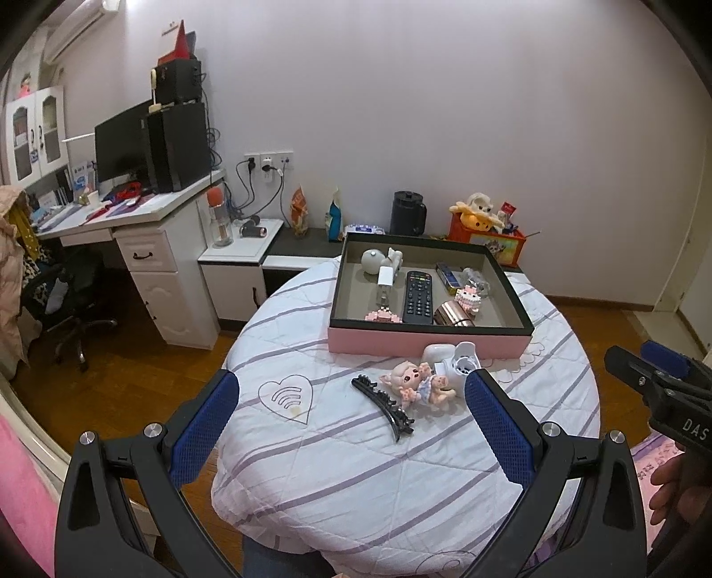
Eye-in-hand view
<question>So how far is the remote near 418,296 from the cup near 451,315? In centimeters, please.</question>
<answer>7.8</answer>
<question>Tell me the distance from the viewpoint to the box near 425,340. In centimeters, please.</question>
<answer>33.0</answer>
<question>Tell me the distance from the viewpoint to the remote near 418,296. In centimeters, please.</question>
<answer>42.3</answer>
